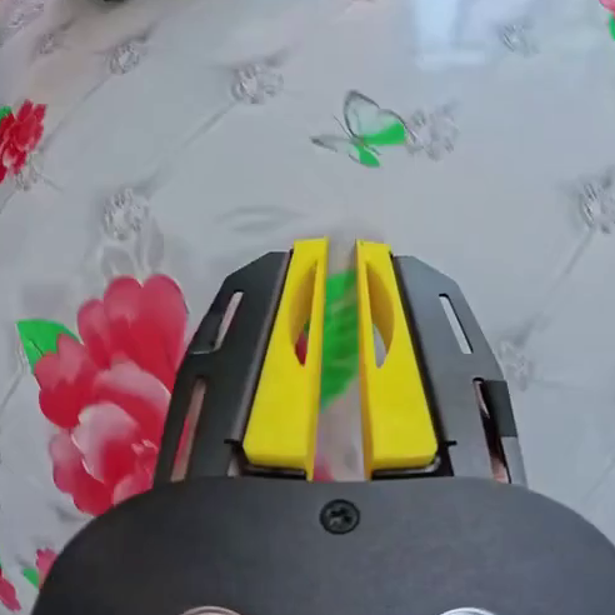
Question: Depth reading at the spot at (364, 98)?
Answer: 180 millimeters

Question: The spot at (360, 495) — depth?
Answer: 56 millimeters

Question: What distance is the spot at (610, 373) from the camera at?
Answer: 158 millimeters

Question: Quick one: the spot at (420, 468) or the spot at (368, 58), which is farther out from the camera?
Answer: the spot at (368, 58)

